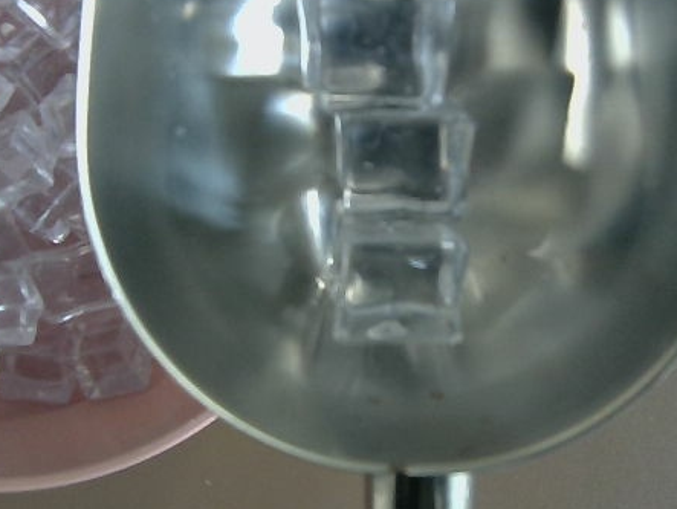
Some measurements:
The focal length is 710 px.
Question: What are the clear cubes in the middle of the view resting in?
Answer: A shiny metal scoop

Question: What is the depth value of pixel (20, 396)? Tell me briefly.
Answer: About 22.4 cm.

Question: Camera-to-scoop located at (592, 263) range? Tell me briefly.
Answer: Depth: 11.7 cm.

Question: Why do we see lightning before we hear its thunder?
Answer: Light travels much faster than sound, so the flash reaches us first.

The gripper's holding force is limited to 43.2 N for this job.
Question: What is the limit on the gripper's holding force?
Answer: The gripper's holding force is limited to 43.2 N.

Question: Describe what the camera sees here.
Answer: A shiny metal scoop fills most of the view, with a row of clear, ice-like cubes inside it. To the left is part of a pink rounded container holding more clear pieces. Both are above a plain brownish-grey surface.

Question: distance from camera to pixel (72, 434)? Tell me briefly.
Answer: Pixel (72, 434) sits about 21.3 cm away.

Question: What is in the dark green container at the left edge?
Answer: The container at the left is pink, not dark green, and it holds clear, ice-like pieces.

